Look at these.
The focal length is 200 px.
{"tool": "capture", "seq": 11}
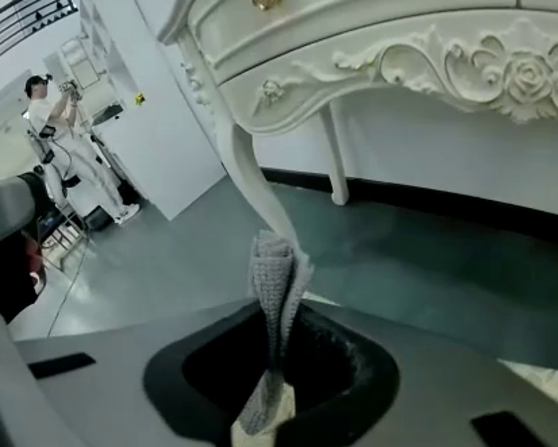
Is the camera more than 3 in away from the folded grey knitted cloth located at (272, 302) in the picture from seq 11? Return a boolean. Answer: true
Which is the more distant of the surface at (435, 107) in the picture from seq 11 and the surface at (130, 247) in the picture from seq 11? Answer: the surface at (130, 247) in the picture from seq 11
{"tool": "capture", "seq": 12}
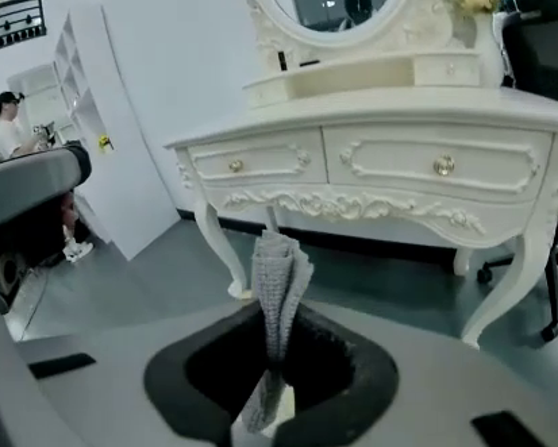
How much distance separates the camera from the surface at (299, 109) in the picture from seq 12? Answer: ~13.4 in
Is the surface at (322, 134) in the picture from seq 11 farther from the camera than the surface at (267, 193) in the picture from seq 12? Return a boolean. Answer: true
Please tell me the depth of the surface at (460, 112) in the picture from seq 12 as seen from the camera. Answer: ~7.5 in
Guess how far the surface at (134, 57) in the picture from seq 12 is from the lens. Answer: ~33.6 in
